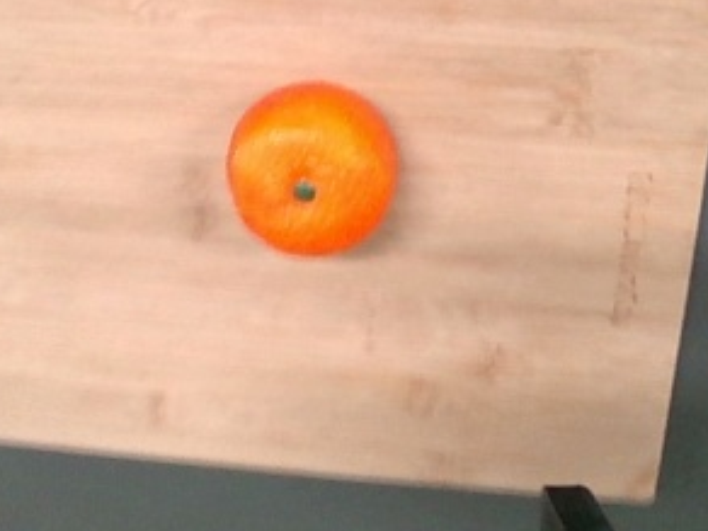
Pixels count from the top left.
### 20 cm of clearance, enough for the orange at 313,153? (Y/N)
Y.

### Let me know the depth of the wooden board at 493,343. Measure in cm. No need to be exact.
Looks like 42 cm.

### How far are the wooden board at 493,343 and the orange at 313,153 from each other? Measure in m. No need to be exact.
I'd say 0.13 m.

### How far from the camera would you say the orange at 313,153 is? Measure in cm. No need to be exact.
That's 35 cm.

